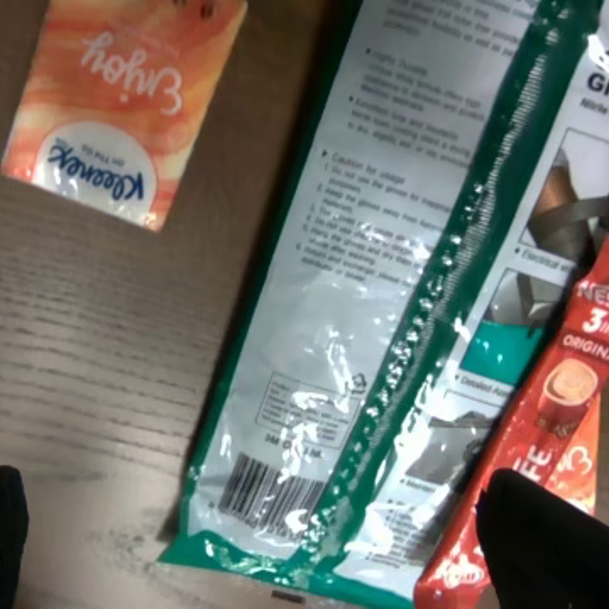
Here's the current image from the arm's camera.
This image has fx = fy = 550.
If this image were split down the middle into two tiles, which tile would hold the teal packet located at (415, 273), left or right?

Right.

Panning which way, right or left, would be sensible if you want the teal packet located at (415, 273) centred in the shot?

Right.

